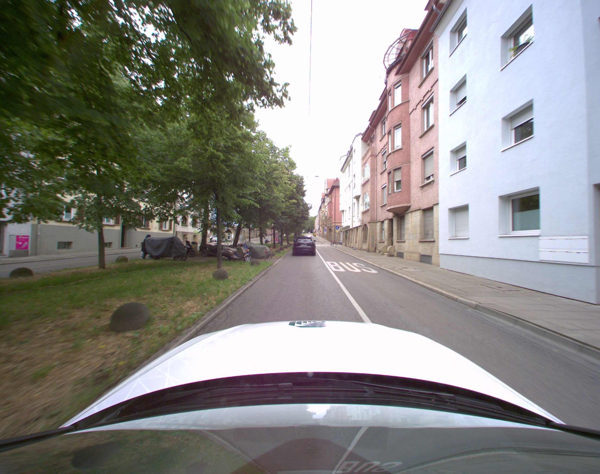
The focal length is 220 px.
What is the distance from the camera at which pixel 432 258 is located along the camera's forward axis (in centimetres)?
1257

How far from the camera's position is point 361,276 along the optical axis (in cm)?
883

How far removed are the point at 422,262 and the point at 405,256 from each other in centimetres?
268

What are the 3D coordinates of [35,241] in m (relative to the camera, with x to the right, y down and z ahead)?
(-18.26, 0.36, 15.24)

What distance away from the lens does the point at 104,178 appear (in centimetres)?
422

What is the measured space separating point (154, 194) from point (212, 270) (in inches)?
147

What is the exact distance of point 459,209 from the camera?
10394 millimetres

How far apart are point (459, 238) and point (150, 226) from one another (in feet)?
98.0

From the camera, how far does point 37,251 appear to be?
1534 cm

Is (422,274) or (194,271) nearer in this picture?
(194,271)

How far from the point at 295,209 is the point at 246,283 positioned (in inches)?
781

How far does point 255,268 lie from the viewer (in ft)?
31.8

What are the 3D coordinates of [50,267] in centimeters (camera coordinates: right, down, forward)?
(-1223, 150, 1082)

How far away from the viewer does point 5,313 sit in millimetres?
3647

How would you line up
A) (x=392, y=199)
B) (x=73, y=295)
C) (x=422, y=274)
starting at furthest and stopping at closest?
(x=392, y=199), (x=422, y=274), (x=73, y=295)

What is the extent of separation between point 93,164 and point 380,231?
21.3 metres

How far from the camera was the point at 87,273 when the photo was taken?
7.80 meters

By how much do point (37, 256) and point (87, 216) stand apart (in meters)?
12.8

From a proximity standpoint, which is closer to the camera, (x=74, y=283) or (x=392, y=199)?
(x=74, y=283)

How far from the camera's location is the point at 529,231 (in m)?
7.12

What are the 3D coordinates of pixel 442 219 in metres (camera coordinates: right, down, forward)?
(6.90, -0.80, 11.20)

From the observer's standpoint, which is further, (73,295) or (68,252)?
(68,252)

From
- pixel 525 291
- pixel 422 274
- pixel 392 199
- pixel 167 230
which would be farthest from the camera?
pixel 167 230
